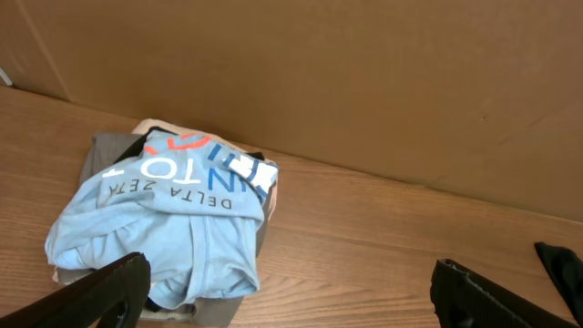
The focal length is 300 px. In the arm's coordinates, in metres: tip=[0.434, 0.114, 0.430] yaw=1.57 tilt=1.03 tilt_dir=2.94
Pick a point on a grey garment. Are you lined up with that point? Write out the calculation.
Grey garment: pixel (215, 312)
Where the gripper would land if lowered vertically: (198, 323)
Offset right in the image: about 0.017 m
Offset up in the image: about 0.012 m
Image right, in the arm's axes = (cos(yaw), sin(yaw)) = (cos(1.57), sin(1.57)) = (0.001, 1.000)
Image up, in the arm's axes = (-sin(yaw), cos(yaw)) = (-1.000, 0.001)
Move = offset right * image right + offset up * image up = 0.017 * (0.001, 1.000) + 0.012 * (-1.000, 0.001) = (-0.012, 0.017) m
New position = tip + move = (0.434, 0.114) + (-0.012, 0.017) = (0.422, 0.131) m
Distance to move = sqrt((-0.012)^2 + 0.017^2) = 0.021 m
Lined up (within 0.02 m)? 0.021 >= 0.02, so no
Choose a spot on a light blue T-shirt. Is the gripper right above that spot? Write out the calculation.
Light blue T-shirt: pixel (168, 206)
Where the gripper would land if lowered vertically: (198, 323)
Offset right in the image: about -0.062 m
Offset up in the image: about 0.106 m
Image right, in the arm's axes = (cos(yaw), sin(yaw)) = (cos(1.57), sin(1.57)) = (0.001, 1.000)
Image up, in the arm's axes = (-sin(yaw), cos(yaw)) = (-1.000, 0.001)
Move = offset right * image right + offset up * image up = -0.062 * (0.001, 1.000) + 0.106 * (-1.000, 0.001) = (-0.106, -0.062) m
New position = tip + move = (0.434, 0.114) + (-0.106, -0.062) = (0.328, 0.052) m
Distance to move = sqrt((-0.106)^2 + (-0.062)^2) = 0.123 m
Lined up (within 0.02 m)? 0.123 >= 0.02, so no
